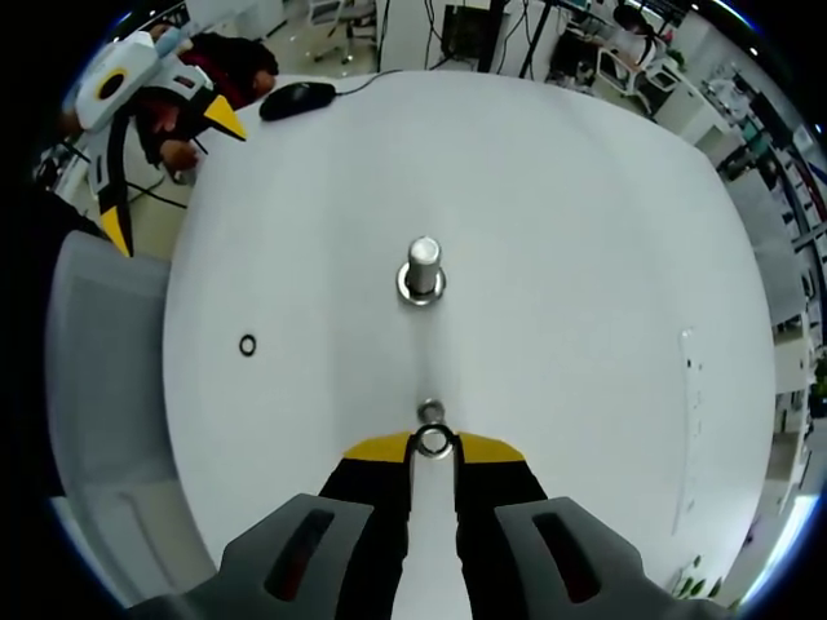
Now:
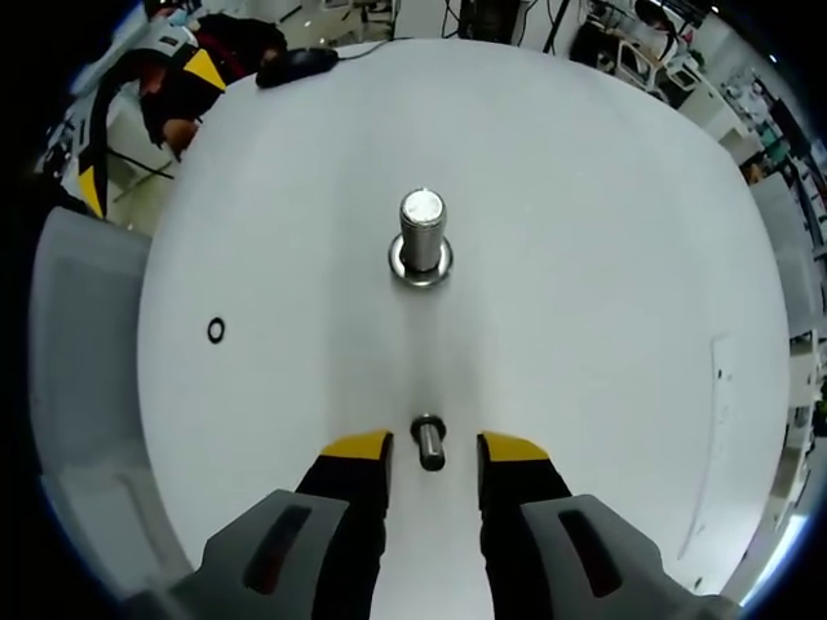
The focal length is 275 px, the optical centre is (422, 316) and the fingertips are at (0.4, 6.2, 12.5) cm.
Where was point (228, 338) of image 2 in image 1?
[259, 353]
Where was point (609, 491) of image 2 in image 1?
[588, 479]
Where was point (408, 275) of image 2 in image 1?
[412, 296]
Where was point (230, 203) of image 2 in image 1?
[249, 233]
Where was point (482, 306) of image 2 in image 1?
[470, 318]
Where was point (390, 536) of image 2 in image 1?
[412, 539]
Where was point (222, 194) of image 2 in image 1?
[240, 224]
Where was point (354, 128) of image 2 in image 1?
[356, 165]
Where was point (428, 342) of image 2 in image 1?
[429, 351]
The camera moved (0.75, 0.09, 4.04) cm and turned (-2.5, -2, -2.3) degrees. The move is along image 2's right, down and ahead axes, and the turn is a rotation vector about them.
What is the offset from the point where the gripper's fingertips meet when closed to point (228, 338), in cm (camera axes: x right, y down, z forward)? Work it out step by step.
Same point in image 1: (259, 353)
Lens distortion: too large to triangulate
Depth by eye ≈ 15.4 cm
Right of the camera ≈ -13.3 cm
Down from the camera ≈ 1.6 cm
Offset = (right, down, depth) - fingertips = (-13.3, 1.6, 15.4) - (0.4, 6.2, 12.5) = (-13.7, -4.6, 2.9) cm
Would closing now pinch that exact spot? no
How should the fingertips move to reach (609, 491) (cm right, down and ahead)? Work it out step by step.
Same point in image 1: (588, 479)
Lens distortion: too large to triangulate
Depth by eye ≈ 13.8 cm
Right of the camera ≈ 13.9 cm
Down from the camera ≈ 13.1 cm
Offset = (right, down, depth) - fingertips = (13.9, 13.1, 13.8) - (0.4, 6.2, 12.5) = (13.5, 6.9, 1.3) cm
Would closing now pinch that exact spot? no
